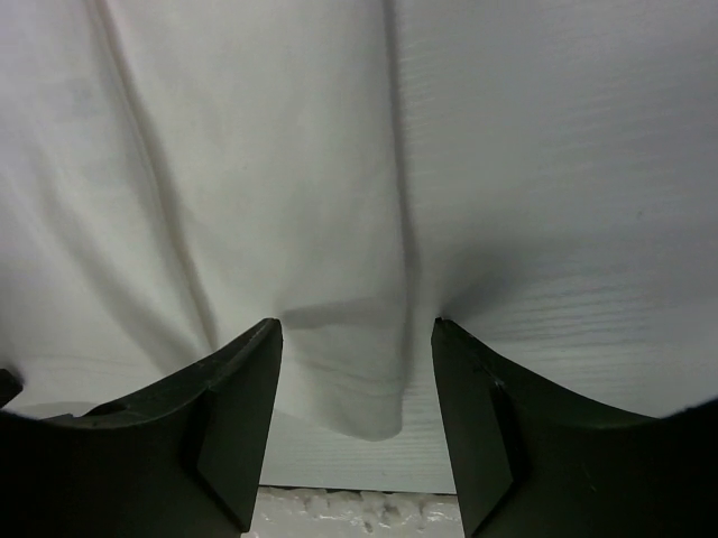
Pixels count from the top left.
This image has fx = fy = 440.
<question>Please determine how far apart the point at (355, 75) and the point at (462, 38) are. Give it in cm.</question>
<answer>2.8 cm.</answer>
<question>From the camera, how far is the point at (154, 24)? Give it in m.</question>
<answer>0.121 m.</answer>
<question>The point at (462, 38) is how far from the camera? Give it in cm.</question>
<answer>10.6 cm.</answer>
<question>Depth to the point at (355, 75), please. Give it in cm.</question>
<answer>11.6 cm.</answer>
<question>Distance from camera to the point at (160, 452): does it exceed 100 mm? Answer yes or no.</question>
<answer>No.</answer>
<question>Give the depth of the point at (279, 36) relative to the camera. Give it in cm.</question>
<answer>11.5 cm.</answer>
